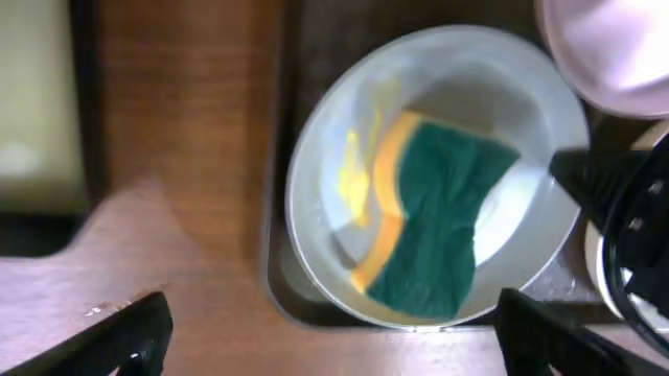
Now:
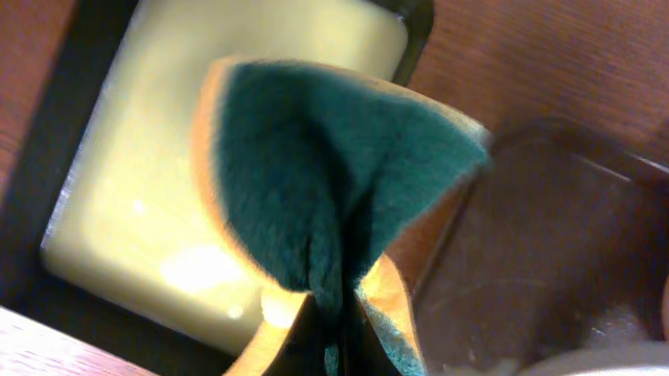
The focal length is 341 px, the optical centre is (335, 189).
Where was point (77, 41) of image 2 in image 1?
out of view
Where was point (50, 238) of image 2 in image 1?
out of view
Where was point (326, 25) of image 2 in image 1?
out of view
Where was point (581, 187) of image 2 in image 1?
out of view
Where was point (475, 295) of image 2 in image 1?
[330, 51]
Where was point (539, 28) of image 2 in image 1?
out of view
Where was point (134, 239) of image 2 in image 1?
out of view
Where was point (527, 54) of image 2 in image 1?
out of view
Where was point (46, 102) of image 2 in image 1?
out of view
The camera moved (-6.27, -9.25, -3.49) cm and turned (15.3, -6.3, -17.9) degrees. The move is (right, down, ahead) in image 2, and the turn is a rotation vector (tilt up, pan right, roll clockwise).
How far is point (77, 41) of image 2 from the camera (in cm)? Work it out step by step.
Same point in image 1: out of view, so can't triangulate
Estimated depth ≈ 19.7 cm
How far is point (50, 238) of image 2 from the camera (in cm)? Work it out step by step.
Same point in image 1: out of view, so can't triangulate
Estimated depth ≈ 23.2 cm
